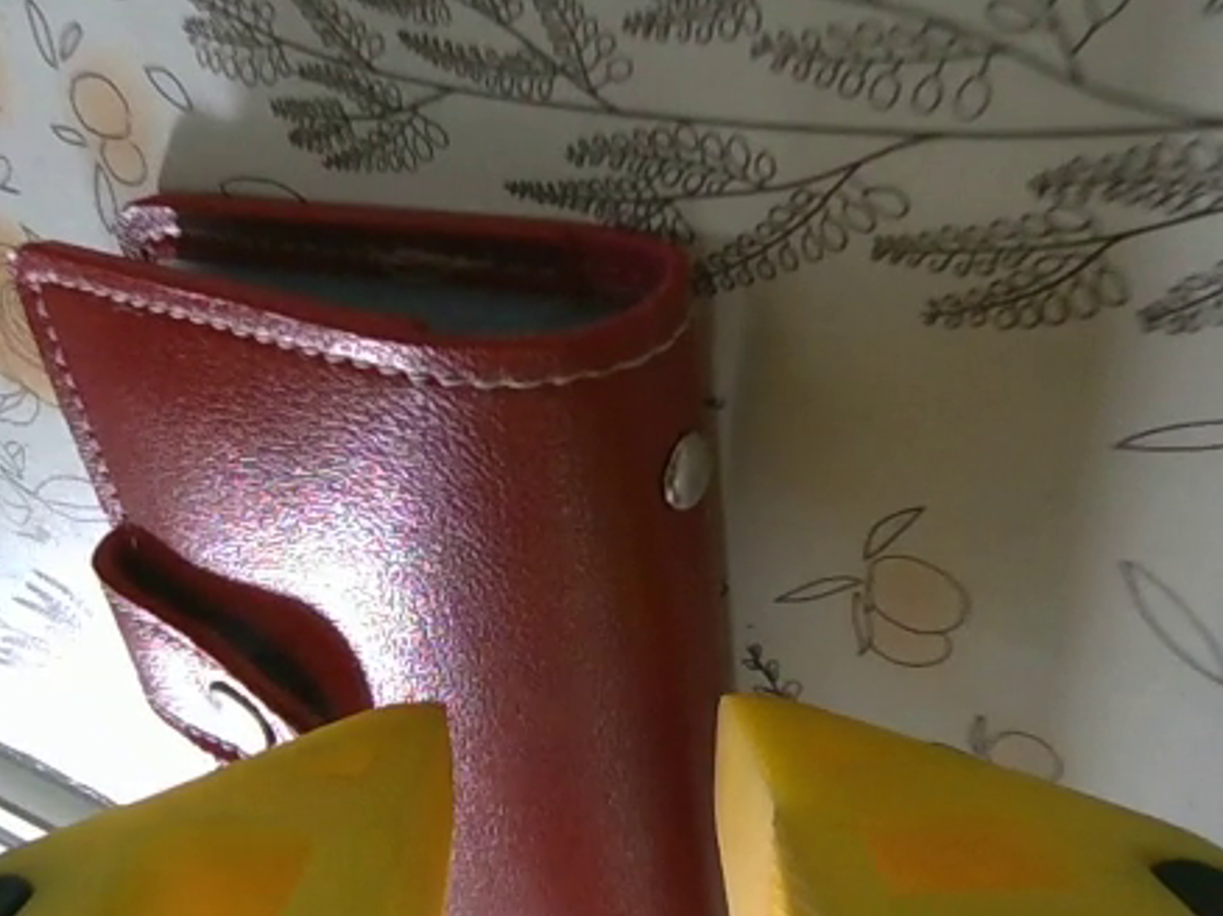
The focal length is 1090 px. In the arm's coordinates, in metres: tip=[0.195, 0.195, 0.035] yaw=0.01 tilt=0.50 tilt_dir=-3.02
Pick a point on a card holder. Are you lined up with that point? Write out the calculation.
Card holder: pixel (400, 445)
Where the gripper would land: (620, 695)
Offset right in the picture ~ -0.019 m
Offset up in the picture ~ 0.024 m
Picture right, in the arm's axes = (cos(yaw), sin(yaw)) = (cos(0.01), sin(0.01)) = (1.000, 0.010)
Picture up, in the arm's axes = (-sin(yaw), cos(yaw)) = (-0.010, 1.000)
Move = offset right * picture right + offset up * picture up = -0.019 * (1.000, 0.010) + 0.024 * (-0.010, 1.000) = (-0.019, 0.024) m
Goal = tip + move = (0.195, 0.195) + (-0.019, 0.024) = (0.176, 0.219) m
Length of the move = sqrt((-0.019)**2 + 0.024**2) = 0.031 m
Lined up (within 0.02 m)? 0.031 >= 0.02, so no
